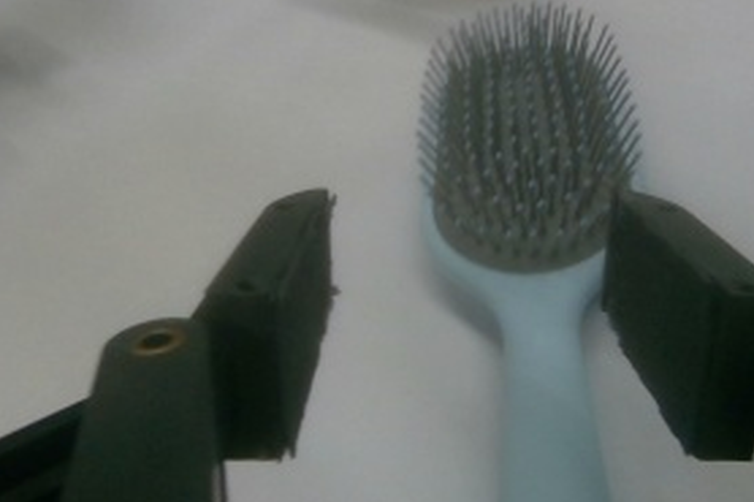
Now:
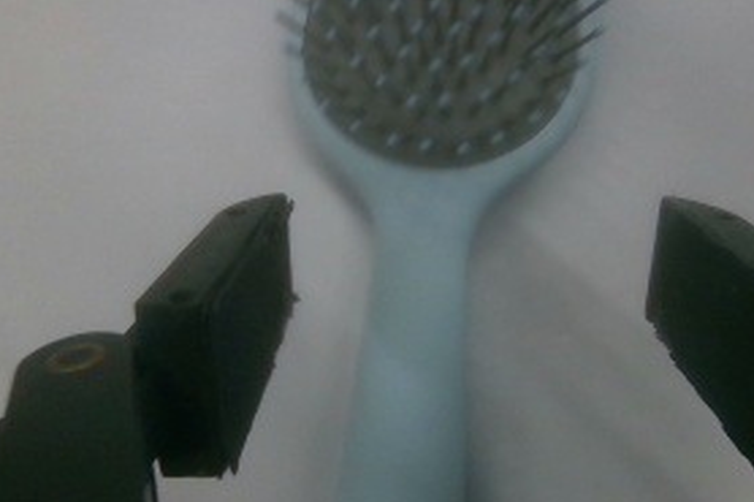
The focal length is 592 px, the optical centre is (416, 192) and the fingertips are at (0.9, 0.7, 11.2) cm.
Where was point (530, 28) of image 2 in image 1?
[590, 158]
